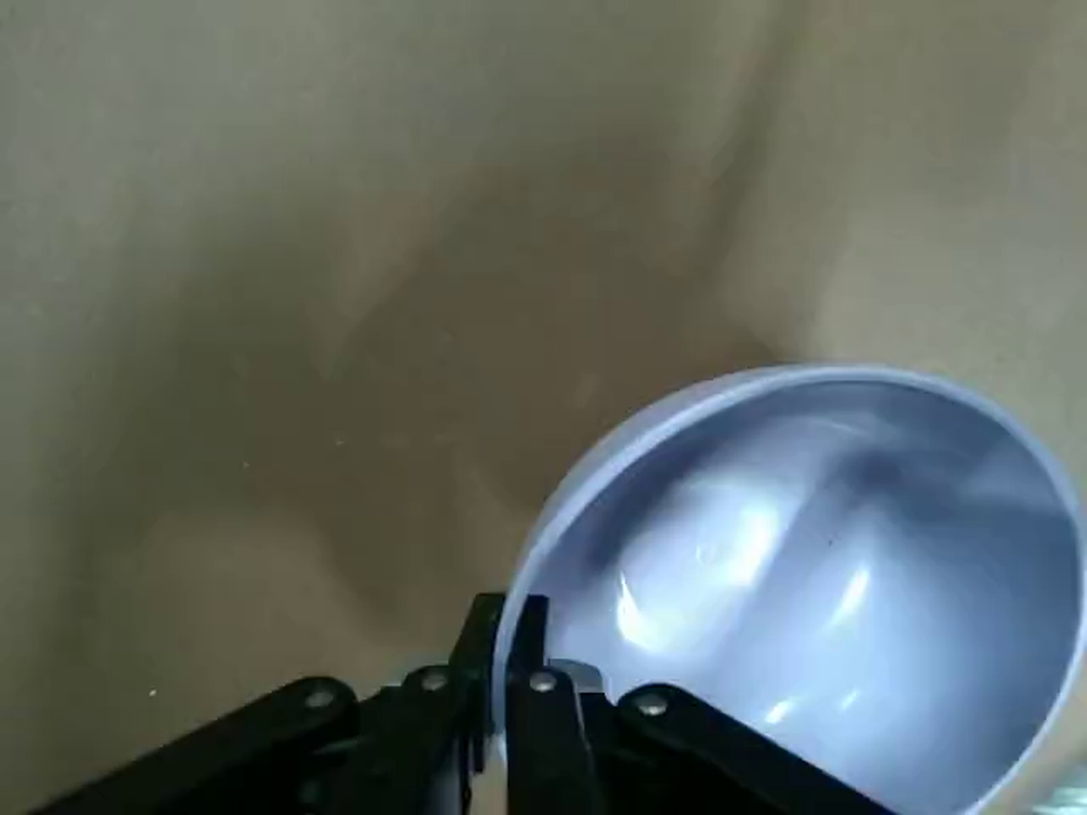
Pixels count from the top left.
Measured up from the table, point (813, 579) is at 0.019 m.
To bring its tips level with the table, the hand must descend 0.037 m.
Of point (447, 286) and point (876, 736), point (447, 286) is lower.
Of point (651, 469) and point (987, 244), point (651, 469) is higher.
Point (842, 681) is 0.031 m above the table.
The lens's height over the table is 0.171 m.
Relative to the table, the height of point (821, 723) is 0.035 m.
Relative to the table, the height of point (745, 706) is 0.026 m.
